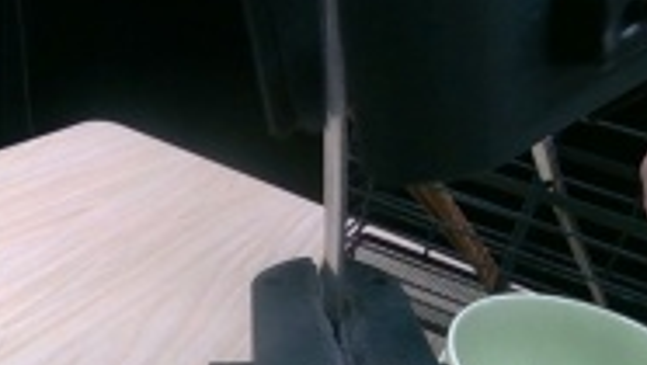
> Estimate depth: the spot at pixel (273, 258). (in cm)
53.1 centimetres.
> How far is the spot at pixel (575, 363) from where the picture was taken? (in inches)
14.9 inches.
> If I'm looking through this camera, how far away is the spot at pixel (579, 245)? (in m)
0.403 metres.
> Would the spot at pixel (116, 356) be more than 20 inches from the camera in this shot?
No.
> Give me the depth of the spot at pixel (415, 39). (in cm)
9.0 centimetres.
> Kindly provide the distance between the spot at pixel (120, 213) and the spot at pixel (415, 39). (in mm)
481 millimetres.
